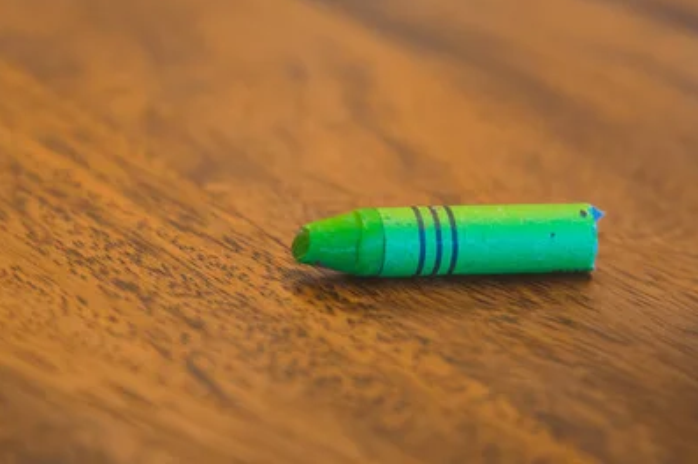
**Question:** Give me the depth of the green crayon.
a) 14.8 centimetres
b) 21.2 centimetres
**Answer:** b)

**Question:** For my lab report, what is the width of the green crayon, in cm?
**Answer:** 0.8 centimetres

**Question:** I'm curious how long the green crayon is.
a) 1.3 centimetres
b) 3.5 centimetres
c) 2.1 centimetres
d) 5.7 centimetres
**Answer:** b)

